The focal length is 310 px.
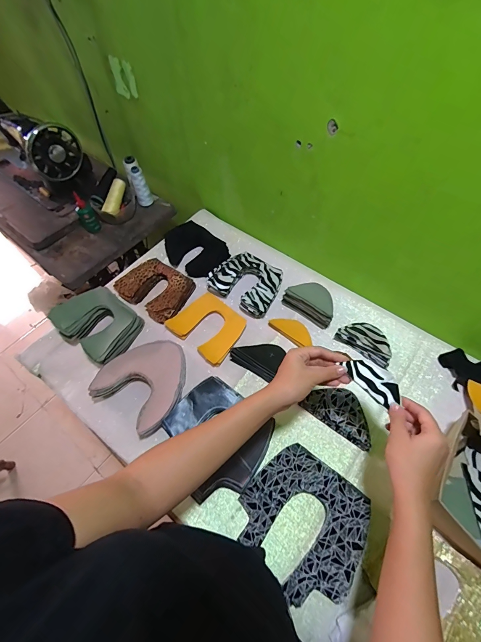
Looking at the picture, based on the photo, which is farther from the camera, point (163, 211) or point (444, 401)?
point (163, 211)

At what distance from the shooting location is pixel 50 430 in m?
1.383

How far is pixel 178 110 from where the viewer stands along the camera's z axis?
0.777 metres

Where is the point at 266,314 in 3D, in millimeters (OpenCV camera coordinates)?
(61, -15, 723)

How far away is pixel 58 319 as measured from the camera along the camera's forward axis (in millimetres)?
657

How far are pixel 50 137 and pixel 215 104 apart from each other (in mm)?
467

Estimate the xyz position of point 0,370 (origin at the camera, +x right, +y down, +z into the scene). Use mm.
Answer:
(-1218, 248, 1573)

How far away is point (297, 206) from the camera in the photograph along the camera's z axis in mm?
685

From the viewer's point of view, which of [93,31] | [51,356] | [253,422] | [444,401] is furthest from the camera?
[93,31]

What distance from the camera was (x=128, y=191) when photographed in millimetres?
928

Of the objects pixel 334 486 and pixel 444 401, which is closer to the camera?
pixel 334 486

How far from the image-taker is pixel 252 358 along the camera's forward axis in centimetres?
65.6

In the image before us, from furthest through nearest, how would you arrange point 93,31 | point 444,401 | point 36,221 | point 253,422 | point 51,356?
1. point 36,221
2. point 93,31
3. point 51,356
4. point 444,401
5. point 253,422

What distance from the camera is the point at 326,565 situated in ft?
1.533

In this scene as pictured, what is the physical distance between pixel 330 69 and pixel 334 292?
1.461 feet

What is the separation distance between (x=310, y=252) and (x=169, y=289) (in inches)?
14.05

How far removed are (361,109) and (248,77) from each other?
237 mm

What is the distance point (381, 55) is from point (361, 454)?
2.028ft

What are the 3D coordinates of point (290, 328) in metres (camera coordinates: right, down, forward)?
(0.114, 0.017, 0.702)

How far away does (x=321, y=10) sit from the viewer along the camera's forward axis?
0.426m

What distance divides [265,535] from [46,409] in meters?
1.303

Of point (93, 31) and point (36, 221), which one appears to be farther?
point (36, 221)

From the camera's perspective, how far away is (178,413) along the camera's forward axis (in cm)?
58.5
